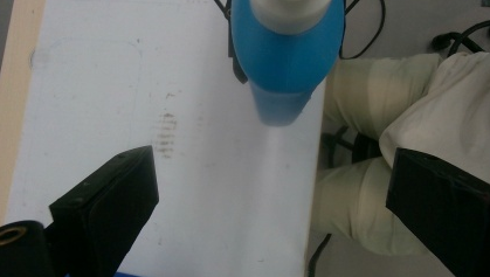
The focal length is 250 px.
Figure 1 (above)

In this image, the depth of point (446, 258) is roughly 7 cm.
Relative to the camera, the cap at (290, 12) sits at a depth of 9 cm.
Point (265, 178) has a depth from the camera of 38 cm.
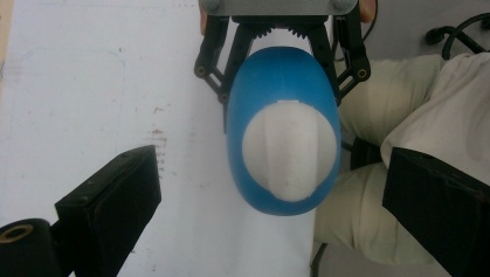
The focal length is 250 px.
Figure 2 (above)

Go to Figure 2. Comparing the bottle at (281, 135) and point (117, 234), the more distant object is the bottle at (281, 135).
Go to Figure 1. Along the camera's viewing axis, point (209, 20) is 42 cm out.
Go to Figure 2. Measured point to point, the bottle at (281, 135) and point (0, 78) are 53 cm apart.
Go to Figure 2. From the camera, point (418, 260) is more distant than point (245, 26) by 29 cm.
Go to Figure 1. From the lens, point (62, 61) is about 45 cm away.
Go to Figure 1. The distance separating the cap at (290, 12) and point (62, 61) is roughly 50 cm.
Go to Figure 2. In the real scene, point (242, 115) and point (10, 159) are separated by 47 cm, point to point.
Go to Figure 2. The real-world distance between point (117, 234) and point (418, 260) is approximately 53 cm.
